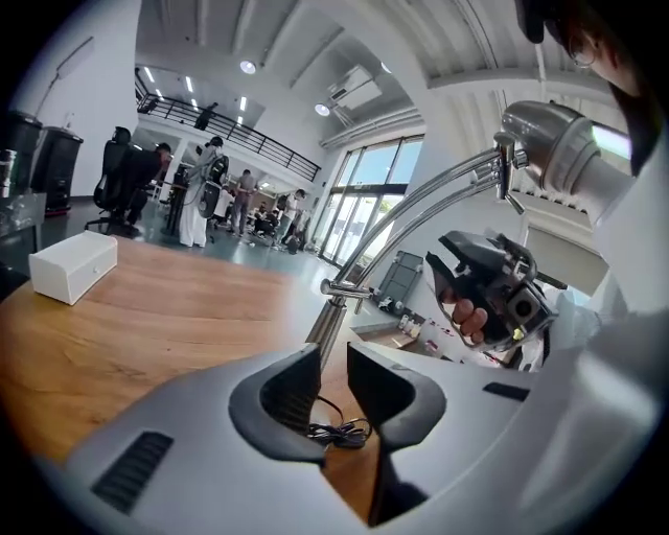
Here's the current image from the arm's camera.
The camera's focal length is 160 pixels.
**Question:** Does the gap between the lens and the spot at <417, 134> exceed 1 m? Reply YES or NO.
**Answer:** YES

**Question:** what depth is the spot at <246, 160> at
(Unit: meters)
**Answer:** Approximately 4.65 m

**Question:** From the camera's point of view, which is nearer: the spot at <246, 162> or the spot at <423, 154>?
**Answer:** The spot at <423, 154>

